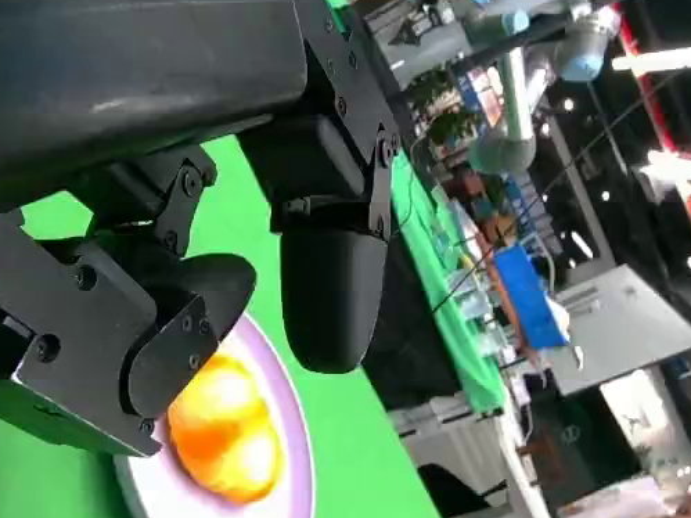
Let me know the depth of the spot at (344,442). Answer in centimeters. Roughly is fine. 55
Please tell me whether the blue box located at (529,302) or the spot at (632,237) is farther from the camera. spot at (632,237)
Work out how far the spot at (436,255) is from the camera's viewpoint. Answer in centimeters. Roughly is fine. 119
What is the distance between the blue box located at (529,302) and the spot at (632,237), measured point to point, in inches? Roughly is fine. 188
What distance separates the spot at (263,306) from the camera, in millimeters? 522
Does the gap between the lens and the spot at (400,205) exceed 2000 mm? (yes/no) No
